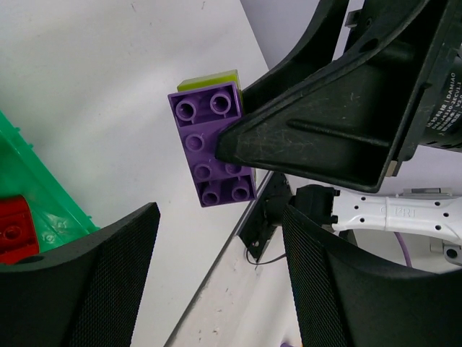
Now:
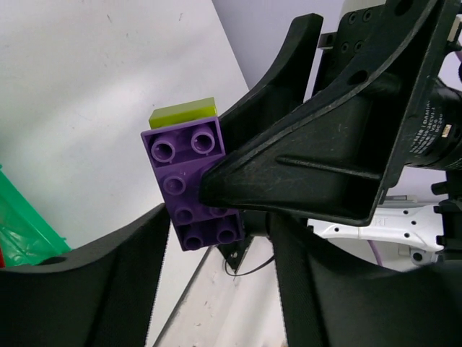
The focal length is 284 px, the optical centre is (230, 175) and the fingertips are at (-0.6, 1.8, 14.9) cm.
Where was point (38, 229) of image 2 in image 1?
[67, 208]
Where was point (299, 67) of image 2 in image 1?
[323, 45]
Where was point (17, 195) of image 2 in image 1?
[50, 177]
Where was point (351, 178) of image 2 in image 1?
[361, 145]
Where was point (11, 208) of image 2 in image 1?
[44, 189]
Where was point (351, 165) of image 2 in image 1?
[362, 134]
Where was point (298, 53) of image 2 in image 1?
[322, 30]
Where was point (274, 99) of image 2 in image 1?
[296, 74]
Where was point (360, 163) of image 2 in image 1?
[371, 132]
